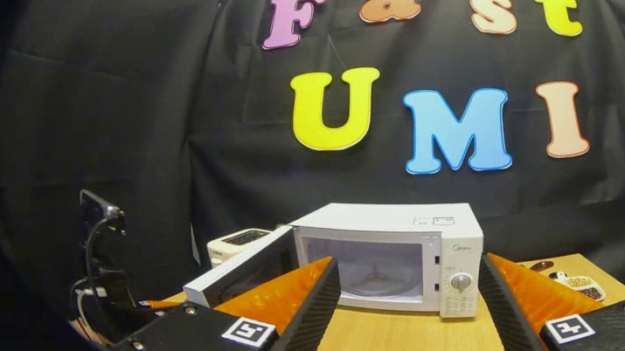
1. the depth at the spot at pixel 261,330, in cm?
8.5 cm.
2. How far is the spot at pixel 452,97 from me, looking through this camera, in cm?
78.1 cm.
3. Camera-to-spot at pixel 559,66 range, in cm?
60.4 cm.
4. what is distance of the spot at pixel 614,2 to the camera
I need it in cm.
38.5 cm.
